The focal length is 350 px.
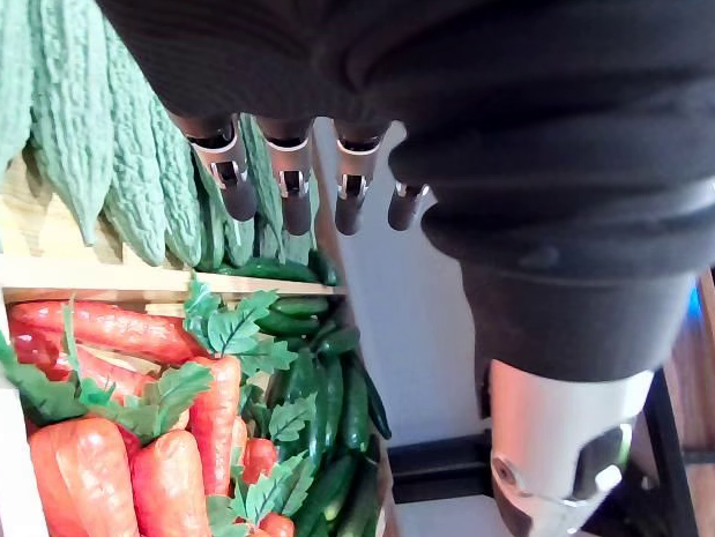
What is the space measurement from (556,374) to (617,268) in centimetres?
2.4

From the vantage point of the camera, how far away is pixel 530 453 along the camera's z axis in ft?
0.251

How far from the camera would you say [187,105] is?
92 mm

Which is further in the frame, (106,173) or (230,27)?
(106,173)

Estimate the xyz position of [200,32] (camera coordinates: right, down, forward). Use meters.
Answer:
(-0.029, -0.043, 0.066)

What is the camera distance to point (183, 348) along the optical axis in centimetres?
24.7

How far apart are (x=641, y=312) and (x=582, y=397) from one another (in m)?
0.020

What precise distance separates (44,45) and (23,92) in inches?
1.23

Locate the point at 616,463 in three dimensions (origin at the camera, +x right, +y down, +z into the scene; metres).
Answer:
(0.057, 0.043, 0.075)

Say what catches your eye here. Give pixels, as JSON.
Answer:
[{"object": "carrots", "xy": [120, 453]}]

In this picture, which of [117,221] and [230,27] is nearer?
[230,27]

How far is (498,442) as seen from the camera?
0.083m

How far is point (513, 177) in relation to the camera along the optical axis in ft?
0.171

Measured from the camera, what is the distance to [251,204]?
0.170 metres

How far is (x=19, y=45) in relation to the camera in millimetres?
172

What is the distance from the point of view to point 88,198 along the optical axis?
0.201 meters

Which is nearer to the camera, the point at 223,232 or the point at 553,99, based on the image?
the point at 553,99

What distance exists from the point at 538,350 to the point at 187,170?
28.1 cm
